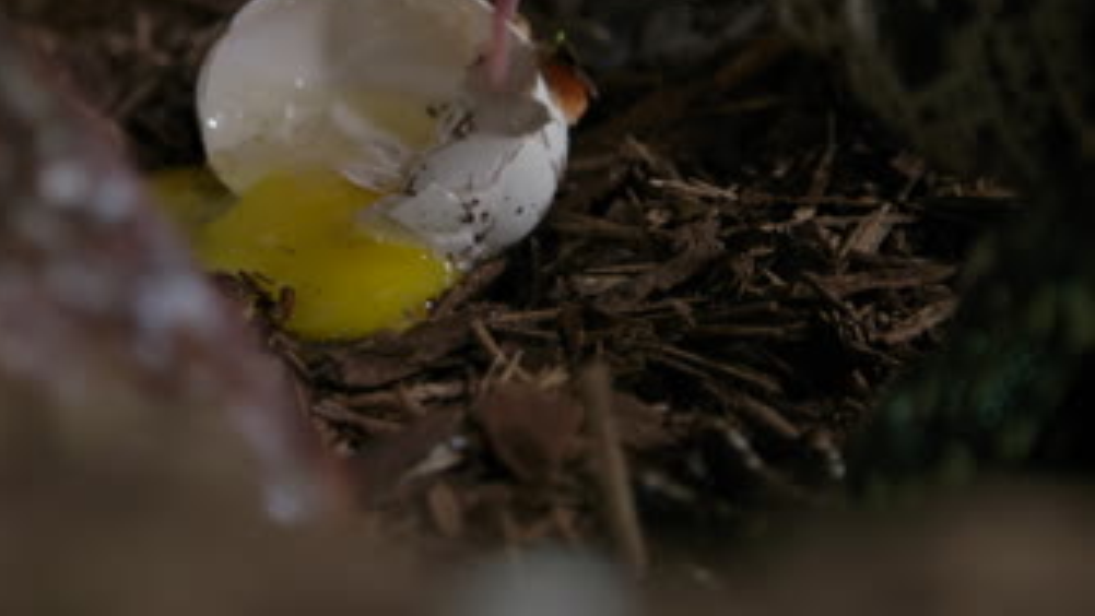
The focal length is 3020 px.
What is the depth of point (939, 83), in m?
0.356
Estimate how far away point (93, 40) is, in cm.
54.3
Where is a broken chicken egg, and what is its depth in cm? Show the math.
Position in the image: (372, 149)
Edges: (198, 231), (545, 80)
Size in pixels = sqrt((545 - 198)^2 + (231 - 80)^2) = 378 px
Real size: about 5.6 cm
Distance = focal length * real size / size in pixels = 3020 * 5.6 / 378 = 44.7 cm
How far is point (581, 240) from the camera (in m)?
0.454
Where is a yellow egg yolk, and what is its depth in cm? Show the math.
Position in the image: (309, 250)
Edges: (155, 181), (427, 303)
Size in pixels = sqrt((427 - 155)^2 + (303 - 181)^2) = 298 px
Real size: about 4.3 cm
Distance = focal length * real size / size in pixels = 3020 * 4.3 / 298 = 43.6 cm
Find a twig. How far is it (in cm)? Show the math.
Position in the image: (614, 470)
Edges: (591, 362), (637, 575)
Size in pixels = sqrt((637 - 591)^2 + (575 - 362)^2) = 218 px
Real size: about 2.6 cm
Distance = focal length * real size / size in pixels = 3020 * 2.6 / 218 = 36.0 cm
